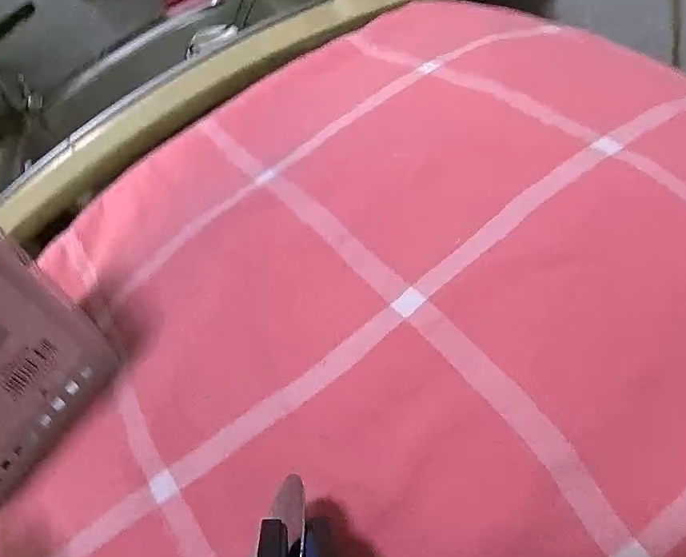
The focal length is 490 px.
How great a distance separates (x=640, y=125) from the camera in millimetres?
167

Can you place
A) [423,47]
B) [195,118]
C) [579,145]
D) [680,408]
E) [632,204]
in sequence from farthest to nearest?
1. [195,118]
2. [423,47]
3. [579,145]
4. [632,204]
5. [680,408]

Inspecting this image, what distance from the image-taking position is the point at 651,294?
0.421 ft

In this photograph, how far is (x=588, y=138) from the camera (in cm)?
16.9

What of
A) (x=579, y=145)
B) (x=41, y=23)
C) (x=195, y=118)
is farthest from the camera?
(x=41, y=23)

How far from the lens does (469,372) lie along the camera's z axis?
0.439 feet

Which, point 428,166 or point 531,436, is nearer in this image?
point 531,436

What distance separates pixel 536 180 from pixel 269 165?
119mm

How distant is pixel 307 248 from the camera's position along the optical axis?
18.4 cm

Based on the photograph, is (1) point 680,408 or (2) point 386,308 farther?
(2) point 386,308

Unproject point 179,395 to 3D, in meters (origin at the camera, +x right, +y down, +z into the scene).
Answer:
(-0.058, 0.040, 0.163)

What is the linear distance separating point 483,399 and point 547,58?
182 millimetres

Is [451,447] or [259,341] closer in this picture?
[451,447]

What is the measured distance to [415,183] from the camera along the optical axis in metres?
0.185

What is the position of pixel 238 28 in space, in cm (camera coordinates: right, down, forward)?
(-12.6, -34.8, 59.6)

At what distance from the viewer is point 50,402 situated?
0.173 metres

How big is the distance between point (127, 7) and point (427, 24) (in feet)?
2.251

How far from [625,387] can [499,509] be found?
0.049 m

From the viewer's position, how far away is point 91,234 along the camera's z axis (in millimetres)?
247

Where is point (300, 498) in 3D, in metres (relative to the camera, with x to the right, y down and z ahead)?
(-0.010, 0.055, 0.115)

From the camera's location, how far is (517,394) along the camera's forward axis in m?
0.125

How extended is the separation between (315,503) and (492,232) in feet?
0.336

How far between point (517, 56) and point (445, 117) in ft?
0.216
